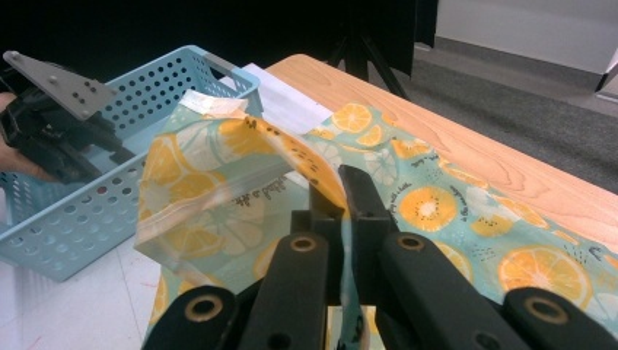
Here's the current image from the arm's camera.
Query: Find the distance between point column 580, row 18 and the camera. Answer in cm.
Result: 116.1 centimetres.
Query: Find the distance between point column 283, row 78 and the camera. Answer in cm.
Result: 54.1 centimetres.
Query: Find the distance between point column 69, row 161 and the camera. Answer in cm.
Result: 32.3 centimetres.
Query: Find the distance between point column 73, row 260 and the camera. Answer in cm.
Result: 30.4 centimetres.
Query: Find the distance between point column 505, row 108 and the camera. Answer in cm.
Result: 126.9 centimetres.
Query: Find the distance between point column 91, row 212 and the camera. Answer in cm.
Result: 29.0 centimetres.
